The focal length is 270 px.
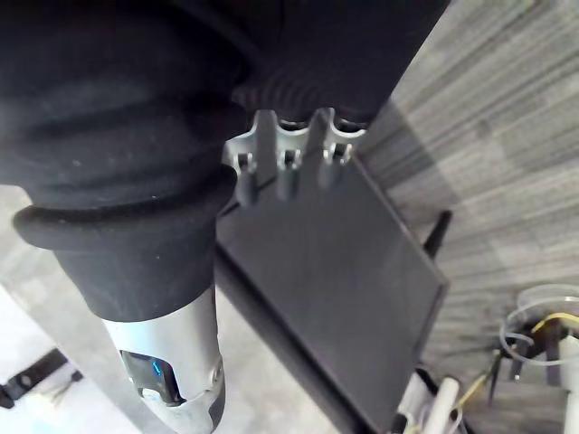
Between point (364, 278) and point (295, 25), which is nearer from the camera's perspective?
point (295, 25)

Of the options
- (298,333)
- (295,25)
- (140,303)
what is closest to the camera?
(295,25)

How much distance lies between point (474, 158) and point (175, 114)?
686 mm

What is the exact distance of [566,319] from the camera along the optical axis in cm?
66.1

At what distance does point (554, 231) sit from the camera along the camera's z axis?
0.574m

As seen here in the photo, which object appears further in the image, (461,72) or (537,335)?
(537,335)

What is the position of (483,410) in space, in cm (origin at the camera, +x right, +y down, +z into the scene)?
(79.0, 73.1, 105.2)

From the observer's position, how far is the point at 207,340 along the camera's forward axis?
0.436 feet

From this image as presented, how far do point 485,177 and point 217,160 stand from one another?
69.0 centimetres

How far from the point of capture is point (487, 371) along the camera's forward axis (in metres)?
0.913

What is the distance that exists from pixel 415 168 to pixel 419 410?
0.890 m

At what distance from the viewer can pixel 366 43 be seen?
3.09 inches

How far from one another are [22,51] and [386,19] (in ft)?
0.264

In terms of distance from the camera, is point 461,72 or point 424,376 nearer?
point 461,72

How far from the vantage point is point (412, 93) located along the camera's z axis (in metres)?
0.579

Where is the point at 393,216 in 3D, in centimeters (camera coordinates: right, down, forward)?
(22.8, -1.7, 55.5)

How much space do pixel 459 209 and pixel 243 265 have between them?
574mm

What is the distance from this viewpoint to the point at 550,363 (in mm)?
675

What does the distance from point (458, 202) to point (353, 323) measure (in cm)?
44.1

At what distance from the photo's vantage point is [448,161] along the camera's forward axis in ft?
2.017

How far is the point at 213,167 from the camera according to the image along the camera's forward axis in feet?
0.271

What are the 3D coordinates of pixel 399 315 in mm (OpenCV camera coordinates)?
(205, 157, 475)

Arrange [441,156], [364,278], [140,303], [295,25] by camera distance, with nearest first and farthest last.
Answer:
[295,25] < [140,303] < [364,278] < [441,156]
